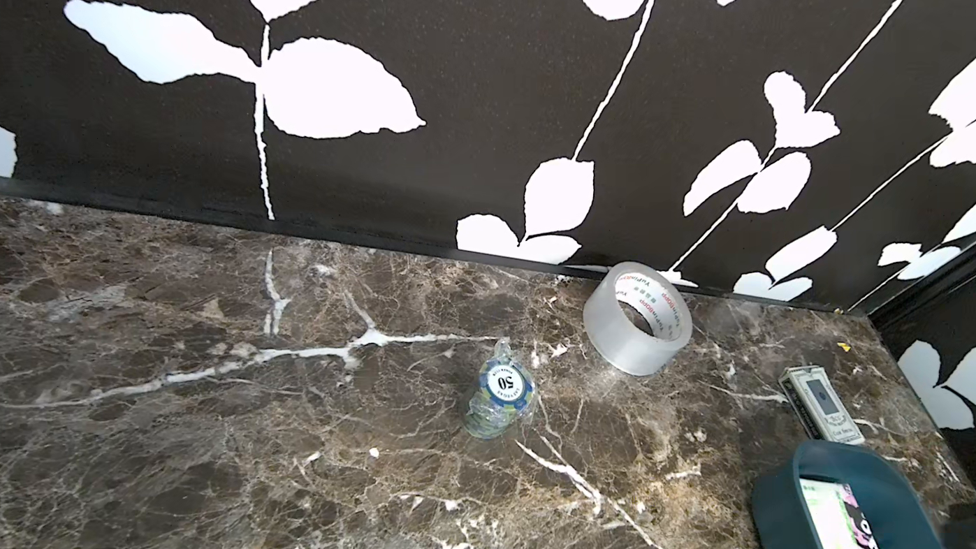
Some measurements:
gripper aperture needed for the translucent grey tape roll at pixel (636, 350), in cm?
9.3
